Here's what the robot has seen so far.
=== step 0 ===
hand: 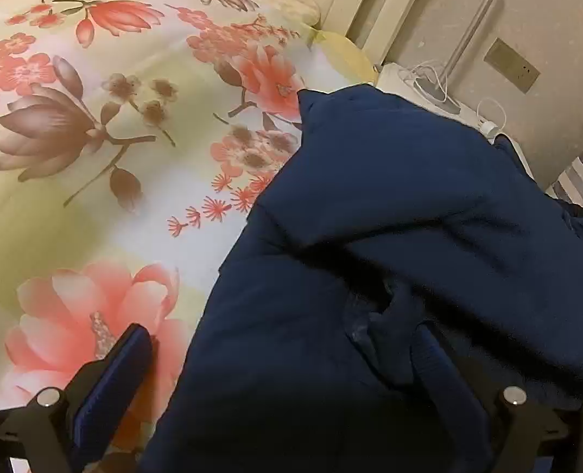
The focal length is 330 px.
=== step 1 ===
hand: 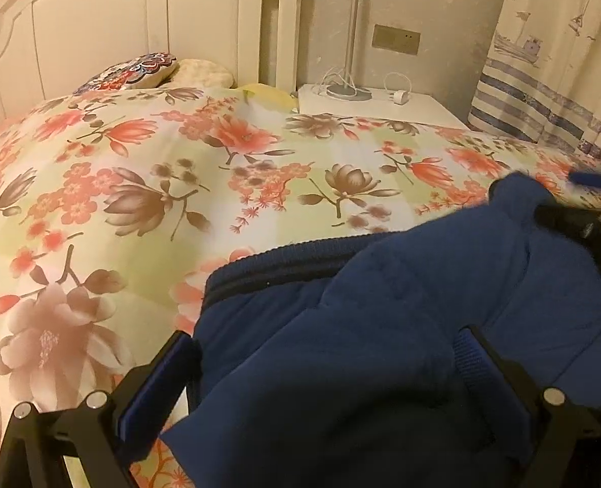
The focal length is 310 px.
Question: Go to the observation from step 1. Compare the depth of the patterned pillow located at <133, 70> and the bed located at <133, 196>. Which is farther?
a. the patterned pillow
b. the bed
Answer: a. the patterned pillow

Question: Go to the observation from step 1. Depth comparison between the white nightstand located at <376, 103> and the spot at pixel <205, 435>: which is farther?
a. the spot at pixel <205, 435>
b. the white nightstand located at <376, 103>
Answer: b. the white nightstand located at <376, 103>

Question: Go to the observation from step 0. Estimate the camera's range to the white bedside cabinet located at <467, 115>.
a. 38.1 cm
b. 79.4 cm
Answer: b. 79.4 cm

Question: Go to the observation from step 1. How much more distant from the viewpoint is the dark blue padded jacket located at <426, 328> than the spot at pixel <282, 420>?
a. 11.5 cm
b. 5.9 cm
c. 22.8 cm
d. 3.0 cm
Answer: d. 3.0 cm

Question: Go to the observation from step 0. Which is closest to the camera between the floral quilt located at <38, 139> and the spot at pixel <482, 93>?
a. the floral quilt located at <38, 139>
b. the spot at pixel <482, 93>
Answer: a. the floral quilt located at <38, 139>

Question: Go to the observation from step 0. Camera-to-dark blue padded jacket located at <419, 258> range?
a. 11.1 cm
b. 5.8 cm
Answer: a. 11.1 cm

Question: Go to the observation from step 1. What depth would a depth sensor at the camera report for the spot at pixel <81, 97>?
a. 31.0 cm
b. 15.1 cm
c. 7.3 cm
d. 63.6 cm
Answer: a. 31.0 cm

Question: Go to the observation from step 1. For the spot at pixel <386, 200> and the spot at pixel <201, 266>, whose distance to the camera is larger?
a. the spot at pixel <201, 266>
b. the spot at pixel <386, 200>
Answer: b. the spot at pixel <386, 200>

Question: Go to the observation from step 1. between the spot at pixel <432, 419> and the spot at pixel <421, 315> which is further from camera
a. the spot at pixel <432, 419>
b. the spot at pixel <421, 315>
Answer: b. the spot at pixel <421, 315>

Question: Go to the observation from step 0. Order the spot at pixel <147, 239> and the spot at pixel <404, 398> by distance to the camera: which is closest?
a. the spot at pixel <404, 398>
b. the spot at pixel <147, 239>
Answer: a. the spot at pixel <404, 398>

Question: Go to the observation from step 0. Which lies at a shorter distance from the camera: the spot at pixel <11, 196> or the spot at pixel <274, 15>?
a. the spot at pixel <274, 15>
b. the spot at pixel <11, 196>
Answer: b. the spot at pixel <11, 196>

